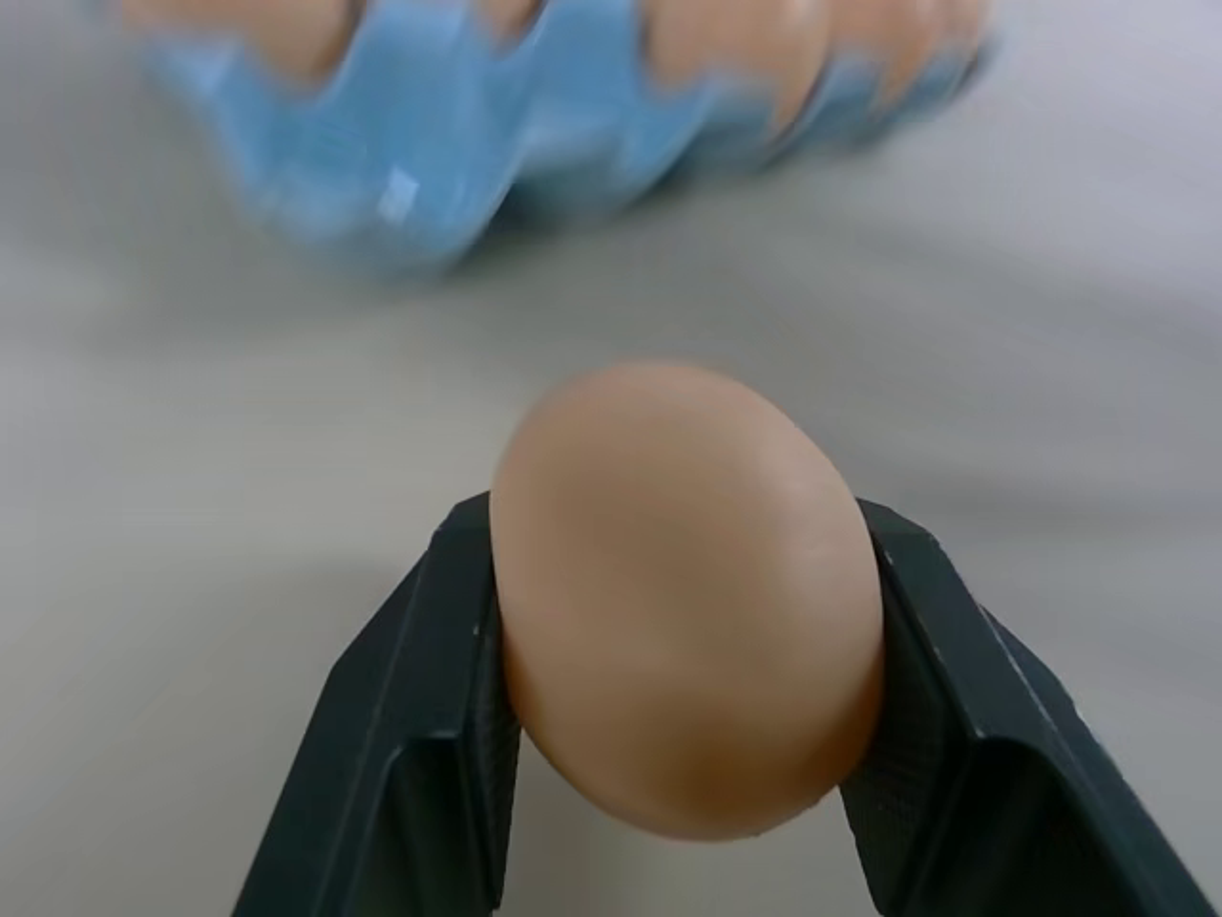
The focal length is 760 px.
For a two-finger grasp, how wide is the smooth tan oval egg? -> 3.4 cm
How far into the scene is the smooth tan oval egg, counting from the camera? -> 6.4 cm
